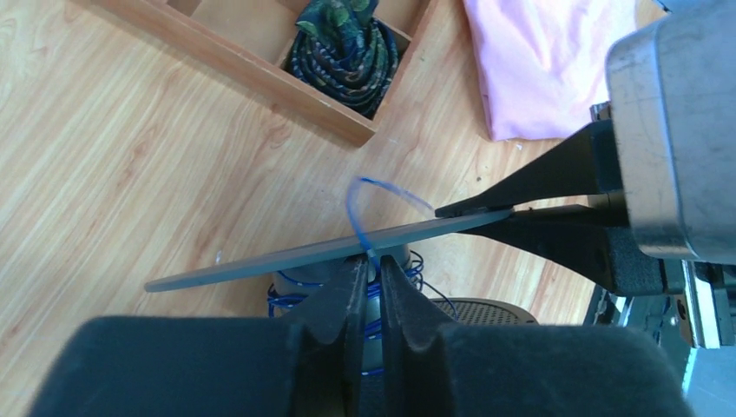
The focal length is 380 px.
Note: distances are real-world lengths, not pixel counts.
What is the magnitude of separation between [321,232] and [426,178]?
112mm

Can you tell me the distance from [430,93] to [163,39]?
0.235 metres

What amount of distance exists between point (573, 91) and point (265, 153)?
0.313 m

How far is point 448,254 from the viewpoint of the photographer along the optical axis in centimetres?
35.4

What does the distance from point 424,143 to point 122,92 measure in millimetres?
255

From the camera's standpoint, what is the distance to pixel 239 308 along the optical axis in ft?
0.965

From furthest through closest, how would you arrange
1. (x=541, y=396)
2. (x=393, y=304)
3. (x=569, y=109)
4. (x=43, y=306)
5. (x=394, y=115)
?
1. (x=569, y=109)
2. (x=394, y=115)
3. (x=43, y=306)
4. (x=393, y=304)
5. (x=541, y=396)

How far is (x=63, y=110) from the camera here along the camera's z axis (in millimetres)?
273

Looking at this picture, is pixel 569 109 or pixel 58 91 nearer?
pixel 58 91

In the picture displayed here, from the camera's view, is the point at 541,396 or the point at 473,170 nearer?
the point at 541,396

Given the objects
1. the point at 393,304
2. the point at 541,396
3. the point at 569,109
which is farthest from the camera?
the point at 569,109

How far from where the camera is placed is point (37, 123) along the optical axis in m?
0.267

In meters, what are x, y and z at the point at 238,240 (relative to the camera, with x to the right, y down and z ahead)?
(-0.109, 0.022, 0.300)

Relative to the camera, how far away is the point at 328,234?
12.68 inches

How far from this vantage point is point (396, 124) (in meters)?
0.353

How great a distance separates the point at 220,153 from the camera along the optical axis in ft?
0.993

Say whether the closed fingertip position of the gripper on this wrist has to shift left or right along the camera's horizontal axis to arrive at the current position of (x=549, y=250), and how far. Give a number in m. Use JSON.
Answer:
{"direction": "right", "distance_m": 0.070}

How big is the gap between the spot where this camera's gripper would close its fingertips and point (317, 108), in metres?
0.184

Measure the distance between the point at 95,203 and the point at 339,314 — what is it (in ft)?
0.903

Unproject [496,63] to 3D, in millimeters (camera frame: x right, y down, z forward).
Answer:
(118, -143, 359)

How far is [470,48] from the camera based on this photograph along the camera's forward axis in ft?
1.272

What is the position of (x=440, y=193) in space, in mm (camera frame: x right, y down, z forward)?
(63, -18, 359)

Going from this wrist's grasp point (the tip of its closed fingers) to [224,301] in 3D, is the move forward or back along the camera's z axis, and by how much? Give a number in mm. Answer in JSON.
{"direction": "forward", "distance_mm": 142}

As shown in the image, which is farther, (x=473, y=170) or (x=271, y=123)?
(x=473, y=170)

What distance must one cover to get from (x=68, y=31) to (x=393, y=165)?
27.4cm

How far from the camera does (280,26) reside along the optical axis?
326mm

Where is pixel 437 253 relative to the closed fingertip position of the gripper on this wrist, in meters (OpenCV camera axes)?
(0.059, 0.020, 0.202)
